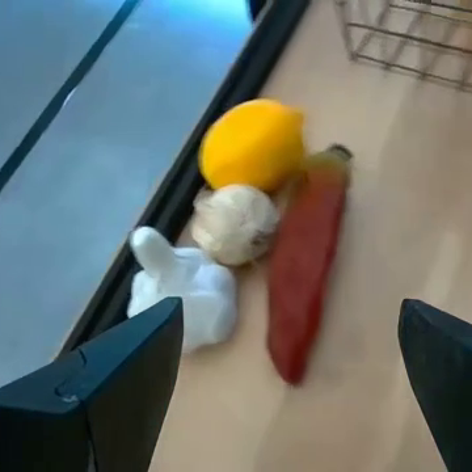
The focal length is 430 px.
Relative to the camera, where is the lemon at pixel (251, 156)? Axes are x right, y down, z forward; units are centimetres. [-0.3, -4.7, 23.8]
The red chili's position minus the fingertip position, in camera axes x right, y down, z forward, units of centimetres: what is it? [1.4, -1.4, 10.8]
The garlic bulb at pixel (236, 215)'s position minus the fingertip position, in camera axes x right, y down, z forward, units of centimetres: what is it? [-2.1, -3.2, 11.4]
